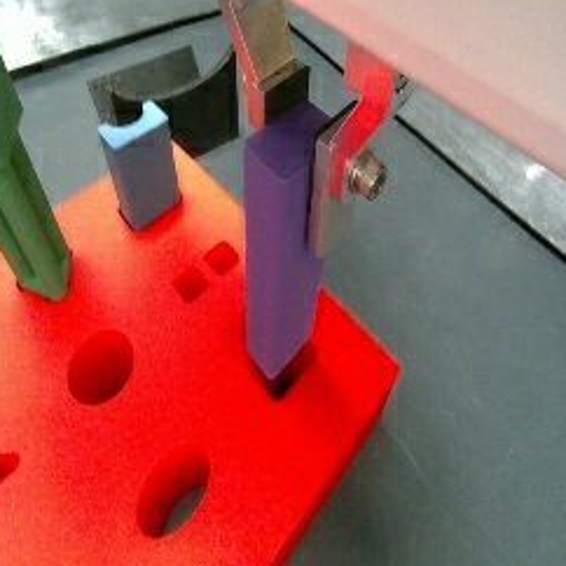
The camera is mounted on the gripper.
<question>How far away from the viewer does pixel (157, 536) sit, in centimeters?</question>
<answer>19.8 centimetres</answer>
<question>Check whether the distance from the camera to pixel (76, 94) exceeds 55 centimetres.</question>
<answer>No</answer>
<question>Does pixel (54, 429) appear deeper in the image than pixel (560, 485)?</question>
<answer>No</answer>
